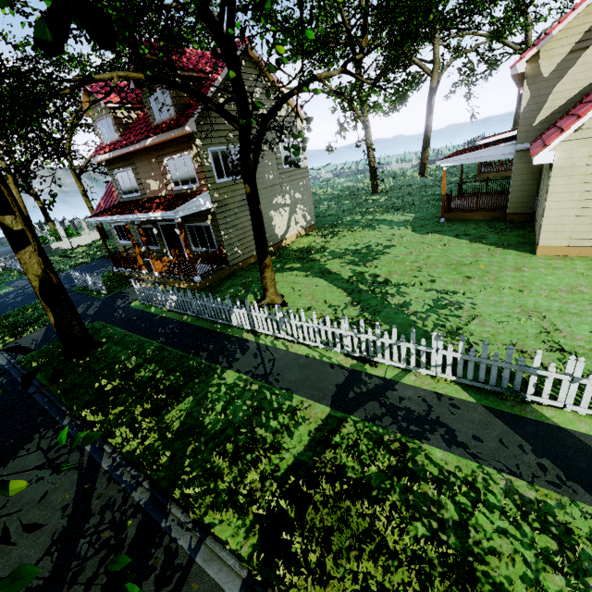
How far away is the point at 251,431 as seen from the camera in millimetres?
5805

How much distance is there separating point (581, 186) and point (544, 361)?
670 cm

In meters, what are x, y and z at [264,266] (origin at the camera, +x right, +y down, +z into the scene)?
(-1.04, -0.95, 9.68)

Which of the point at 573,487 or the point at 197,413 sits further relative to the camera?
the point at 197,413

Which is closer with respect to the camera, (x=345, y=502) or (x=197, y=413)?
(x=345, y=502)

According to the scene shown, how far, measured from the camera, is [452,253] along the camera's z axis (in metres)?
11.9

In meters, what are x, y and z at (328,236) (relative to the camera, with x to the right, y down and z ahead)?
(1.96, -3.55, 17.62)

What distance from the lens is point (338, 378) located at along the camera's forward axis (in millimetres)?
6664

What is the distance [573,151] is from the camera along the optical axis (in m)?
8.83

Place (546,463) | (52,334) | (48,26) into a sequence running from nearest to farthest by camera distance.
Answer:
1. (48,26)
2. (546,463)
3. (52,334)

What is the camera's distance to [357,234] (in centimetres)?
1697

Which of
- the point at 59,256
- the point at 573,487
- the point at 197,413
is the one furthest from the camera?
the point at 59,256

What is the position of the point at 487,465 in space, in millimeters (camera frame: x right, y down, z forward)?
(2877, 2545, 4438)

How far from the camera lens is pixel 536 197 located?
1360cm

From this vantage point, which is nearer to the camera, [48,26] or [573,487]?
[48,26]

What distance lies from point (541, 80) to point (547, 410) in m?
13.8

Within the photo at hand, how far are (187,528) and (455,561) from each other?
370 cm

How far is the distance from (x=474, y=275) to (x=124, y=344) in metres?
11.9

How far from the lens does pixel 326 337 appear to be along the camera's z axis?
26.8 ft

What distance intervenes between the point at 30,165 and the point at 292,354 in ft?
125

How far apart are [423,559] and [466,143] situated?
53084mm

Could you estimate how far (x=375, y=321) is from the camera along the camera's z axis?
27.3 ft

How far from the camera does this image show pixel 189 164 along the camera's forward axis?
12812 millimetres
